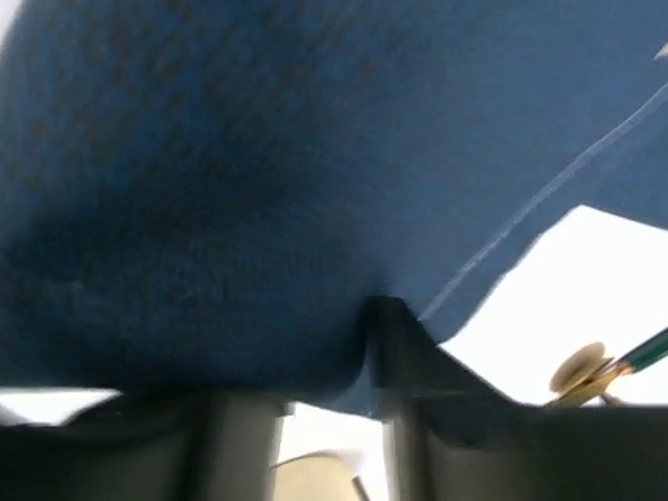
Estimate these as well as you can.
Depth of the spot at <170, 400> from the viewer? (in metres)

0.083m

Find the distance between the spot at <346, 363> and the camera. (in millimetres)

151mm

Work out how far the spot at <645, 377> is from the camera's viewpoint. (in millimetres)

382mm

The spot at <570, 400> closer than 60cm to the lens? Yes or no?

yes

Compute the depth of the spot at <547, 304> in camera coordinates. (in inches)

10.2in

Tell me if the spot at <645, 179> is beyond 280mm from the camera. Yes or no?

no

